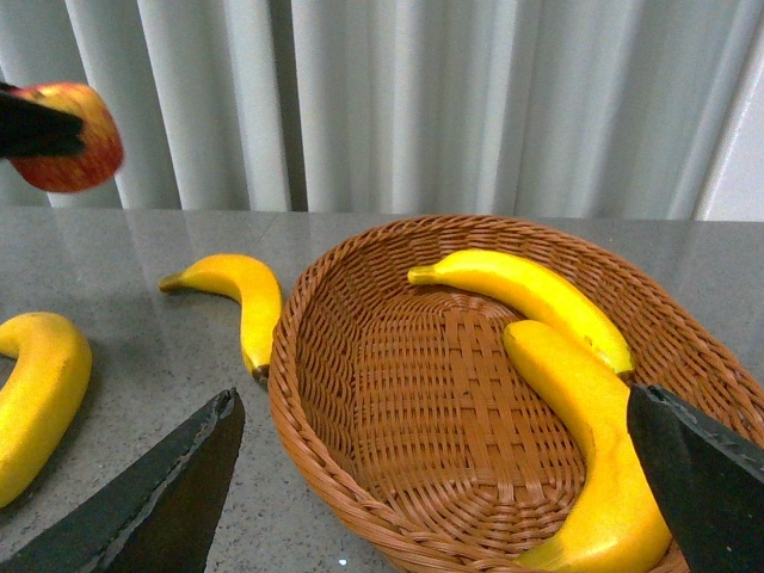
If this photo were rotated a quarter turn clockwise, which part would the red apple end up in, bottom or top?
Answer:
Top.
Tapping the yellow banana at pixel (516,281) on its left edge sends it which way, toward the centre or away from the centre of the image?
Answer:
Away from the centre.
If a robot that mixes up left and right were told to grab the one on the left in this view, which of the yellow banana or the red apple would it grab?
Answer:
The yellow banana.
